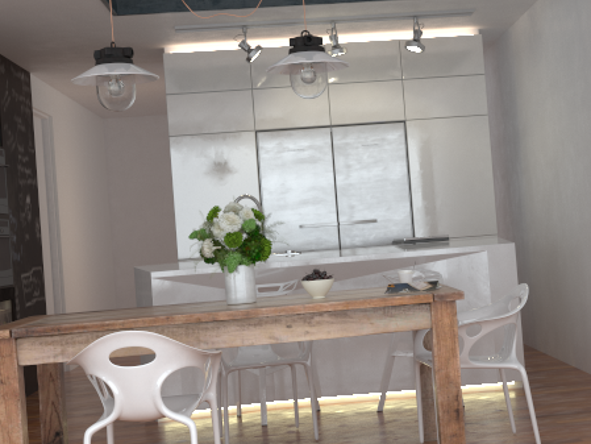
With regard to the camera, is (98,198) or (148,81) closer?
(148,81)

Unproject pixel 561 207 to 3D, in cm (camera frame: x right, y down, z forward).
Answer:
(177, -10, 768)

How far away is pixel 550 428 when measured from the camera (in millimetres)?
5485

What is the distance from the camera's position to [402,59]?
28.8 feet

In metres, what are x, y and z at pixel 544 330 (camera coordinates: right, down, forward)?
(1.84, 0.80, 8.54)

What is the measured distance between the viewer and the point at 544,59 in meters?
7.84

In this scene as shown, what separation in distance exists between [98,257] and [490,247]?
21.0 ft

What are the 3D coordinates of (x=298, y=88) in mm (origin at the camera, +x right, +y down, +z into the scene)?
(13, -580, 5112)

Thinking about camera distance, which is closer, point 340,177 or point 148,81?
point 148,81

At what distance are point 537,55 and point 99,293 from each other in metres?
5.95

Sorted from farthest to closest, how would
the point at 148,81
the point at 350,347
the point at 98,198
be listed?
the point at 98,198
the point at 350,347
the point at 148,81

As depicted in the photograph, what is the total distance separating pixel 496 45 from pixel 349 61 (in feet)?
4.93

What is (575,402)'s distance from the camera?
6186 mm

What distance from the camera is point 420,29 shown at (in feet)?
26.6

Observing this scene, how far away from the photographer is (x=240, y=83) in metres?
8.77

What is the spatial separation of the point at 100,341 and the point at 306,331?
2.72 feet

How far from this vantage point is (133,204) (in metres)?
13.4

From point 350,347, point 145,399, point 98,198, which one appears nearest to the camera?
point 145,399

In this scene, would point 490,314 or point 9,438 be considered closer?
point 9,438

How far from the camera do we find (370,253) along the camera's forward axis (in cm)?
690

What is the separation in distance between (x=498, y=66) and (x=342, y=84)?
1.57 meters

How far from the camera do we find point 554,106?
25.1 feet

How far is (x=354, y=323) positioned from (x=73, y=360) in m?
1.09
